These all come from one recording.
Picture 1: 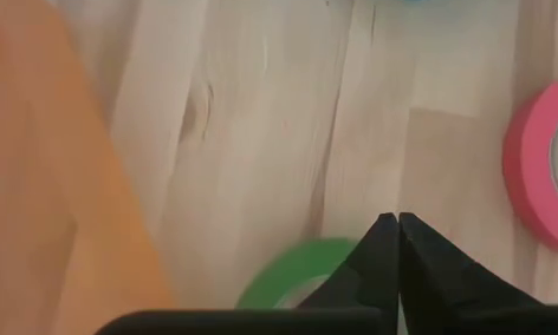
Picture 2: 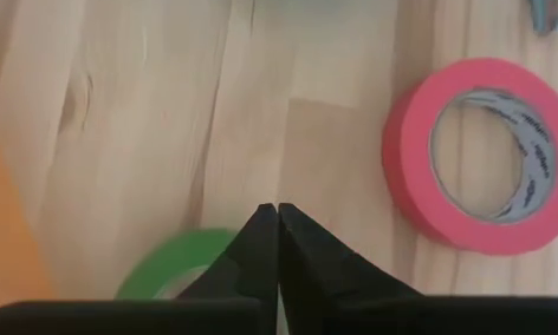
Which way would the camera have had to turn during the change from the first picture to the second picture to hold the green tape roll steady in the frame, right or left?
left
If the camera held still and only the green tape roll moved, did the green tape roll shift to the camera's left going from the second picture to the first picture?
no
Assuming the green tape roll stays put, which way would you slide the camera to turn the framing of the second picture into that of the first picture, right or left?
left
